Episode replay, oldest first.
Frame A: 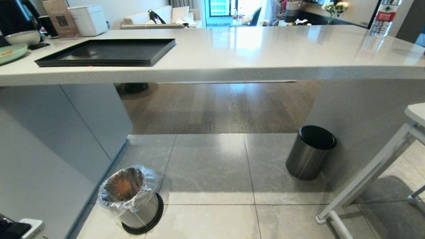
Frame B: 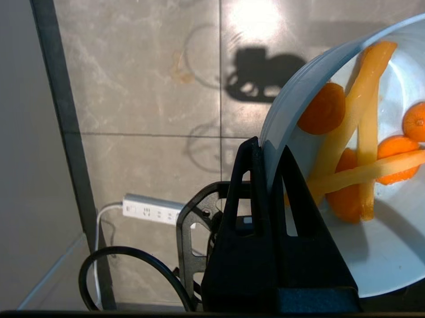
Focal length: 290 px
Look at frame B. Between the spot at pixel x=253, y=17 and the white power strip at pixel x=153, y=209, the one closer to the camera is the spot at pixel x=253, y=17.
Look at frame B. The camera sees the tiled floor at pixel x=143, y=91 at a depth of 0.732 m.
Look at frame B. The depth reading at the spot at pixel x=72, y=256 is 0.742 m.
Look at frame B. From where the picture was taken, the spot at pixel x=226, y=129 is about 0.738 m away.
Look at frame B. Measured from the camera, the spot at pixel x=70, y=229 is 0.738 m away.
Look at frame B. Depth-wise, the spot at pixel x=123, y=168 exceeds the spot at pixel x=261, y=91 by 0.131 m.
